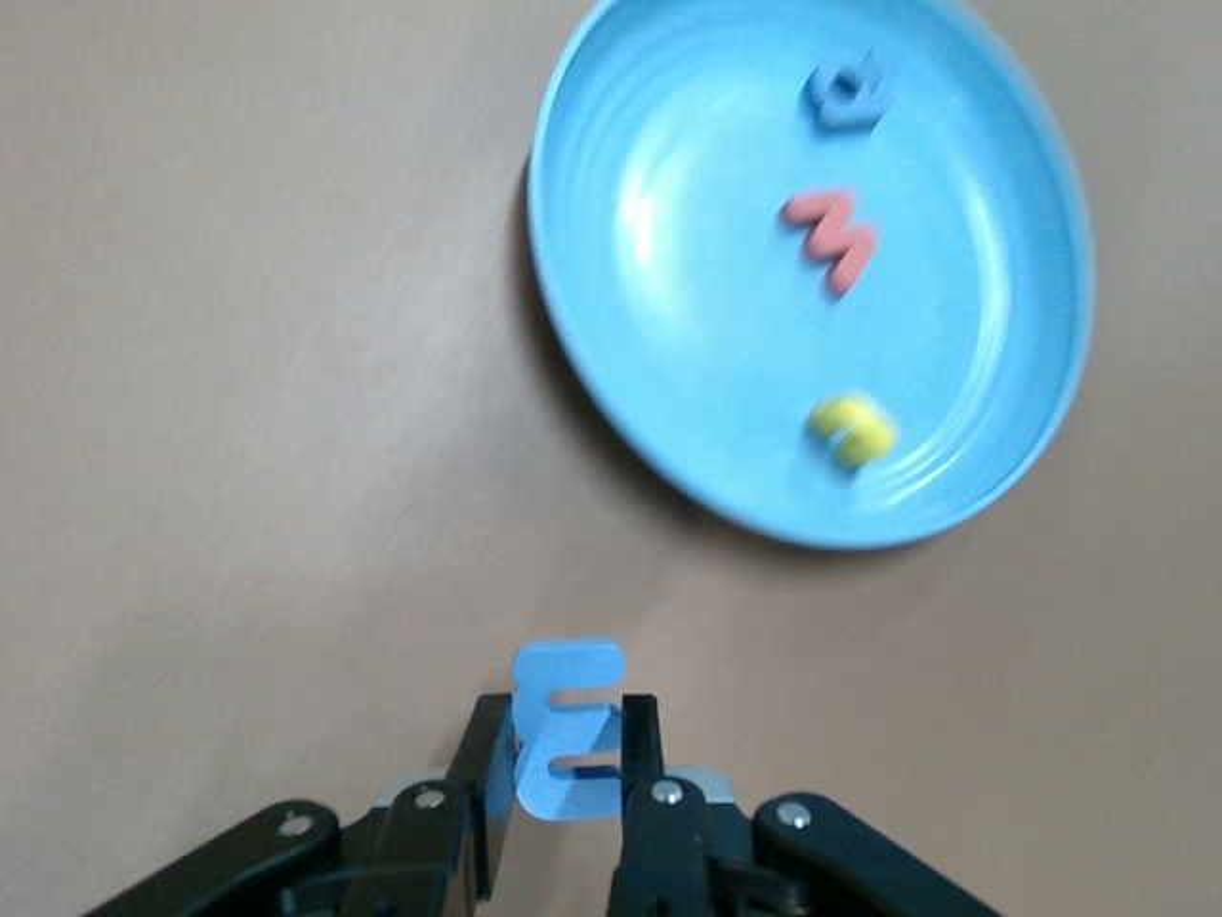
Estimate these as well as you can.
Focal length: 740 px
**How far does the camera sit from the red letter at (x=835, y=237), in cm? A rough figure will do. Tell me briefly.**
Somewhere near 25 cm.

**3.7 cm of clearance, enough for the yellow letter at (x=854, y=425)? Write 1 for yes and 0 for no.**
1

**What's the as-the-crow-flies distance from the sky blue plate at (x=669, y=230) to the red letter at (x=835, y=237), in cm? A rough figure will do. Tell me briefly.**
Close to 6 cm.

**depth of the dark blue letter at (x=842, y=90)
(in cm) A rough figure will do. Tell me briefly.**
Roughly 26 cm.

